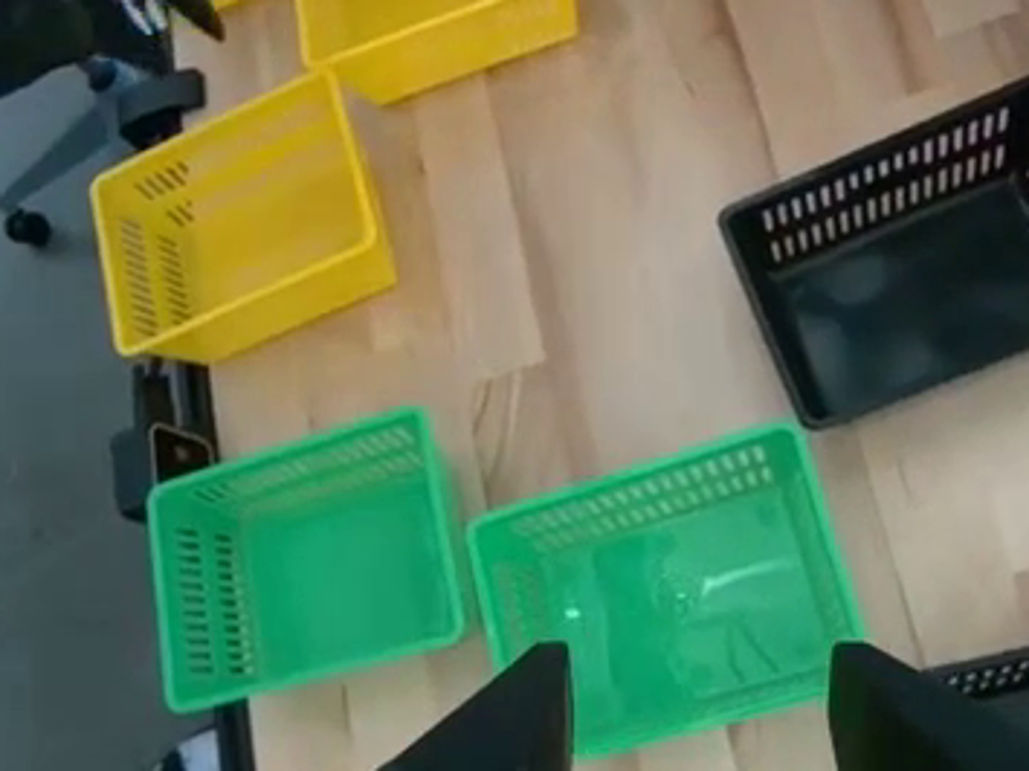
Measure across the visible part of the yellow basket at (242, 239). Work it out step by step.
Physical size: about 11.8 cm
Opposite edges: (191, 132), (278, 332)
Size in pixels = sqrt((278 - 191)^2 + (332 - 132)^2) = 218 px
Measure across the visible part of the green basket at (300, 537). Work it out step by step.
Physical size: about 11.6 cm
Opposite edges: (271, 450), (330, 674)
Size in pixels = sqrt((330 - 271)^2 + (674 - 450)^2) = 232 px
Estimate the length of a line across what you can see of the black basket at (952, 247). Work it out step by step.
Physical size: about 11.1 cm
Opposite edges: (893, 138), (990, 364)
Size in pixels = sqrt((990 - 893)^2 + (364 - 138)^2) = 246 px
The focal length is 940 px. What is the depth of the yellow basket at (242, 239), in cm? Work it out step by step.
Distance = focal length * physical size / size in pixels = 940 * 11.8 / 218 = 50.9 cm
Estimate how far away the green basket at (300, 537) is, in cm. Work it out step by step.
Distance = focal length * physical size / size in pixels = 940 * 11.6 / 232 = 47.0 cm
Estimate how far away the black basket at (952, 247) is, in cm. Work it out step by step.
Distance = focal length * physical size / size in pixels = 940 * 11.1 / 246 = 42.4 cm
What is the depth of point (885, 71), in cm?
47.2
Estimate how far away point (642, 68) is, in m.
0.51
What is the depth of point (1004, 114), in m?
0.41
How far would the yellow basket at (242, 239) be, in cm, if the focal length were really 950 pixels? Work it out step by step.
Distance = focal length * physical size / size in pixels = 950 * 11.8 / 218 = 51.4 cm
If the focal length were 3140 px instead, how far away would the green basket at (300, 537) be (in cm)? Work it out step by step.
Distance = focal length * physical size / size in pixels = 3140 * 11.6 / 232 = 157.0 cm
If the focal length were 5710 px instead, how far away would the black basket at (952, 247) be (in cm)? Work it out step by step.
Distance = focal length * physical size / size in pixels = 5710 * 11.1 / 246 = 257.6 cm
